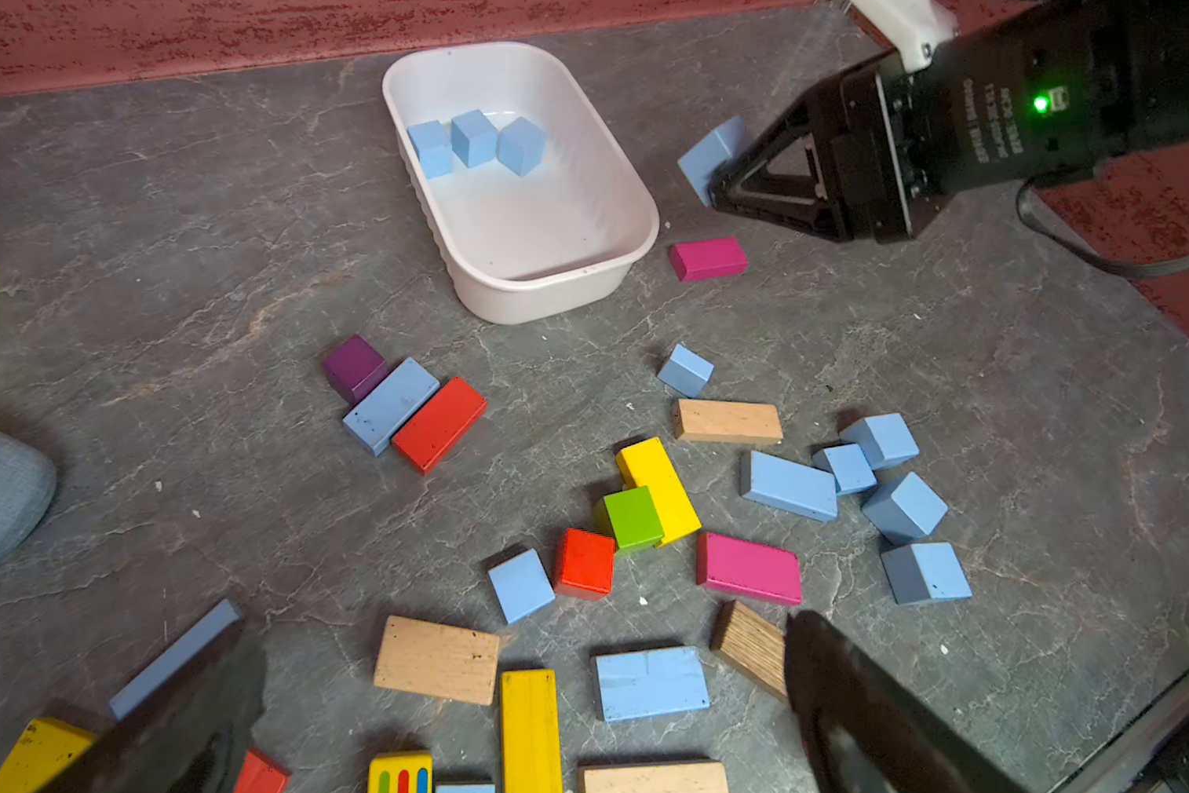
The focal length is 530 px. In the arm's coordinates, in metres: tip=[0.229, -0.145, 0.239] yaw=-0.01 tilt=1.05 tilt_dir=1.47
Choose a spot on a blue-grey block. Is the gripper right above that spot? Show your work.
Blue-grey block: pixel (653, 681)
Where the gripper would land: (467, 685)
Error right in the image: about 0.101 m
Error up in the image: about 0.002 m
Image right, in the arm's axes = (cos(yaw), sin(yaw)) = (cos(-0.01), sin(-0.01)) = (1.000, -0.010)
Image up, in the arm's axes = (-sin(yaw), cos(yaw)) = (0.010, 1.000)
Move = error right * image right + error up * image up = 0.101 * (1.000, -0.010) + 0.002 * (0.010, 1.000) = (0.101, 0.001) m
Goal = tip + move = (0.229, -0.145) + (0.101, 0.001) = (0.330, -0.144) m
Distance to move = sqrt(0.101^2 + 0.001^2) = 0.101 m
Lined up (within 0.02 m)? 0.101 >= 0.02, so no
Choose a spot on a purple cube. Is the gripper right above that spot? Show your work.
Purple cube: pixel (355, 367)
Where the gripper would land: (467, 685)
Error right in the image: about -0.081 m
Error up in the image: about 0.163 m
Image right, in the arm's axes = (cos(yaw), sin(yaw)) = (cos(-0.01), sin(-0.01)) = (1.000, -0.010)
Image up, in the arm's axes = (-sin(yaw), cos(yaw)) = (0.010, 1.000)
Move = error right * image right + error up * image up = -0.081 * (1.000, -0.010) + 0.163 * (0.010, 1.000) = (-0.079, 0.164) m
Goal = tip + move = (0.229, -0.145) + (-0.079, 0.164) = (0.150, 0.019) m
Distance to move = sqrt((-0.079)^2 + 0.164^2) = 0.182 m
Lined up (within 0.02 m)? 0.182 >= 0.02, so no
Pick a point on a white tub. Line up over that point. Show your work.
White tub: pixel (543, 239)
Where the gripper would land: (467, 685)
Error right in the image: about 0.049 m
Error up in the image: about 0.305 m
Image right, in the arm's axes = (cos(yaw), sin(yaw)) = (cos(-0.01), sin(-0.01)) = (1.000, -0.010)
Image up, in the arm's axes = (-sin(yaw), cos(yaw)) = (0.010, 1.000)
Move = error right * image right + error up * image up = 0.049 * (1.000, -0.010) + 0.305 * (0.010, 1.000) = (0.052, 0.305) m
Goal = tip + move = (0.229, -0.145) + (0.052, 0.305) = (0.281, 0.160) m
Distance to move = sqrt(0.052^2 + 0.305^2) = 0.309 m
Lined up before moving (within 0.02 m)? 0.309 >= 0.02, so no
